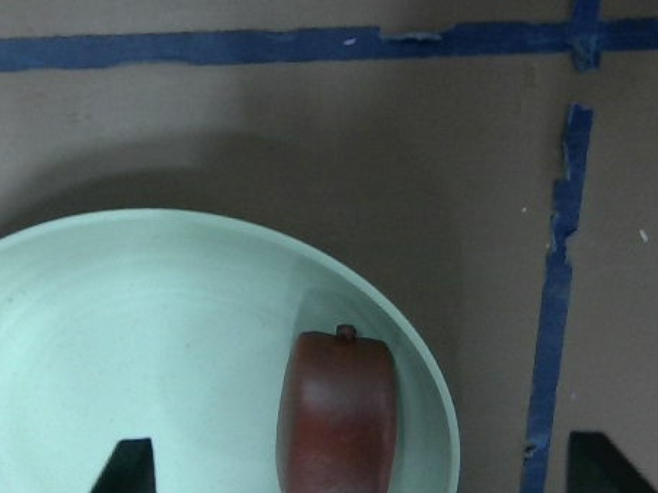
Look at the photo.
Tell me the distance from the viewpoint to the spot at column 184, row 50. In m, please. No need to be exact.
~0.20 m
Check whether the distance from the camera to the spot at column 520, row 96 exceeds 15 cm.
Yes
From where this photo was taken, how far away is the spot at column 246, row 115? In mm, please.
~208 mm
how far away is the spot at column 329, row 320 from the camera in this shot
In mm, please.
~232 mm
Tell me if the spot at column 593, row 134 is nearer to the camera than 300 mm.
Yes
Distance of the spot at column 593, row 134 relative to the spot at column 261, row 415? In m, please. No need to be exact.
~0.15 m
